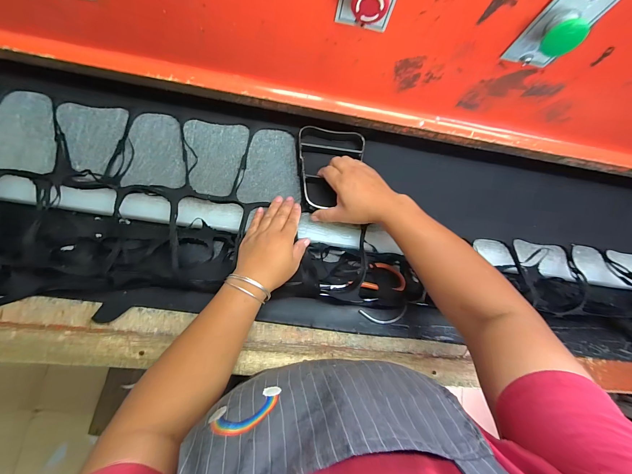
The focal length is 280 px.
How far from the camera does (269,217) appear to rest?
17.35 inches

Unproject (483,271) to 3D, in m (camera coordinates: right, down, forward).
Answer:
(0.213, 0.044, 0.352)

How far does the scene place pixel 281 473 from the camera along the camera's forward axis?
0.600 feet

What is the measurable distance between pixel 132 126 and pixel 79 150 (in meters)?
0.089

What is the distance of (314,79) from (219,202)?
0.793ft

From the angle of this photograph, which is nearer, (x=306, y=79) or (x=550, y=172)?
(x=306, y=79)

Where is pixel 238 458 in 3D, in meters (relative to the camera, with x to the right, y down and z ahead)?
(-0.056, 0.161, 0.202)

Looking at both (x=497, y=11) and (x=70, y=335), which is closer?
(x=497, y=11)

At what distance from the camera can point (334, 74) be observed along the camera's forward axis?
0.401 metres

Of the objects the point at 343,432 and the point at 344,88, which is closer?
the point at 343,432

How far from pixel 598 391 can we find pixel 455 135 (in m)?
0.385

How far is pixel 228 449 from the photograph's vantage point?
0.210m

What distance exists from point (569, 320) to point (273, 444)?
59.4 centimetres

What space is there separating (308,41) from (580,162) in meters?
0.519

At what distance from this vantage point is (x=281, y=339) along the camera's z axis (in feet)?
1.463

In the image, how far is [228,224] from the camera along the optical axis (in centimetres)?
45.6

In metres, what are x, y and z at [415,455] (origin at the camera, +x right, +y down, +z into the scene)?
(0.069, 0.152, 0.193)

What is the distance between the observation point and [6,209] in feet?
1.371

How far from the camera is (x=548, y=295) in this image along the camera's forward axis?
1.694 ft

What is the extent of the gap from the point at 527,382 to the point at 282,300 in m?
0.323

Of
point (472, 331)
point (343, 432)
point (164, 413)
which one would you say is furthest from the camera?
point (472, 331)

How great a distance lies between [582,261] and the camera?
533mm

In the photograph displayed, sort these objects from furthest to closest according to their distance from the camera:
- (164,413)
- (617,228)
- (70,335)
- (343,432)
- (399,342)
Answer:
(617,228)
(399,342)
(70,335)
(164,413)
(343,432)
